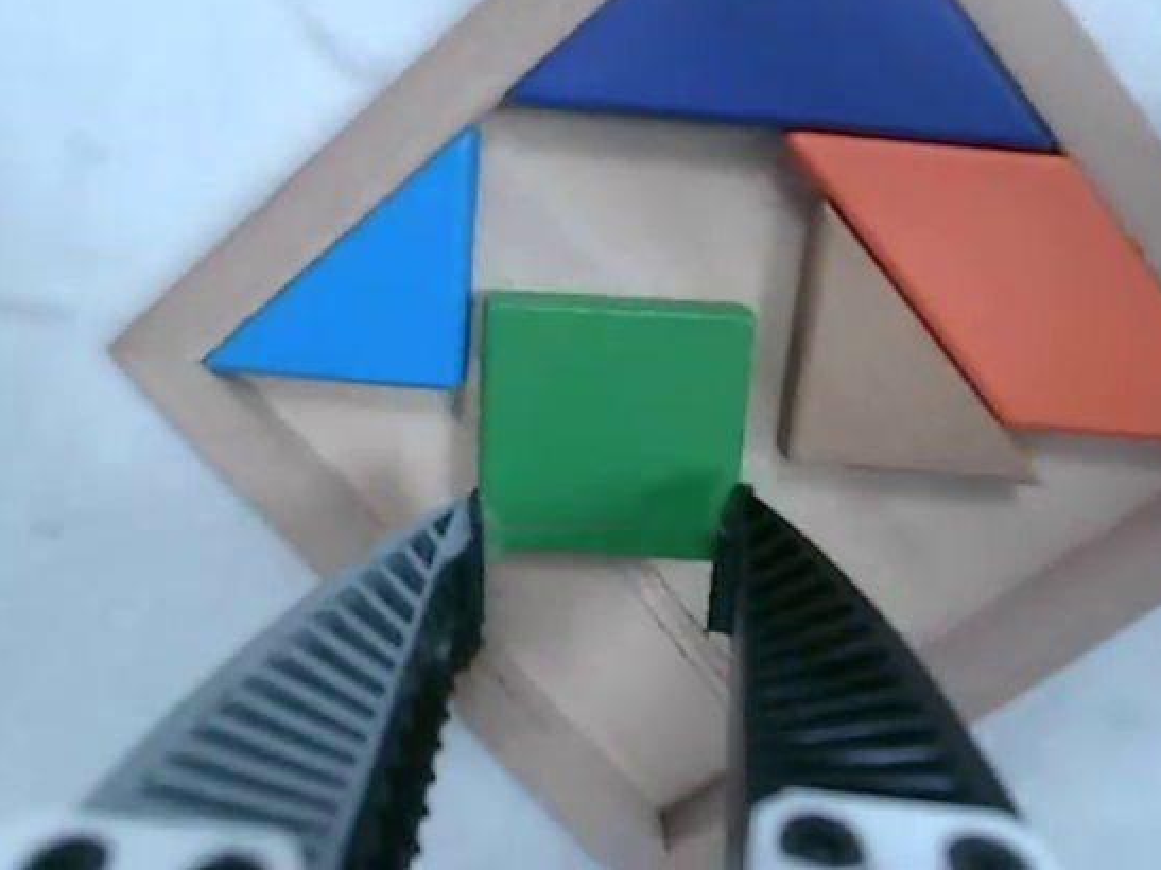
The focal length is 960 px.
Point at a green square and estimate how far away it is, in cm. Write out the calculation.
Position in the image: (614, 404)
Endpoints: (480, 425), (743, 433)
Span in the image = sqrt((743 - 480)**2 + (433 - 425)**2) = 263 px
Actual span ~ 3.5 cm
Distance from the camera = focal length * actual span / span in the image = 960 * 3.5 / 263 = 12.8 cm
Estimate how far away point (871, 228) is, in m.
0.121
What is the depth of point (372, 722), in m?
0.087
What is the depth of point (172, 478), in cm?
14.3
